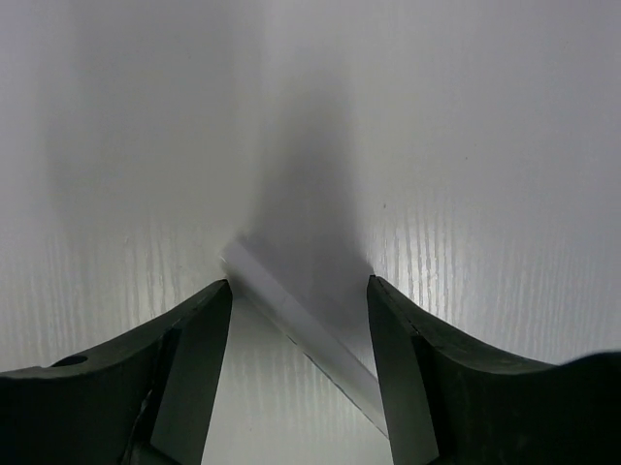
From the viewpoint of this photo, the point at column 506, row 184 is 14.4 centimeters away.
The distance from the camera to the point at column 299, row 270 is 14.8 centimeters.
The direct distance between the point at column 299, row 270 and the point at column 397, row 447 works out to 7.0 centimeters.
The range from the camera to the point at column 269, row 90 is 13.8 centimeters.
The Euclidean distance from the point at column 269, row 90 to the point at column 506, row 184 measures 9.5 centimeters.
Measured from the camera, the point at column 331, row 38 is 13.5 centimeters away.
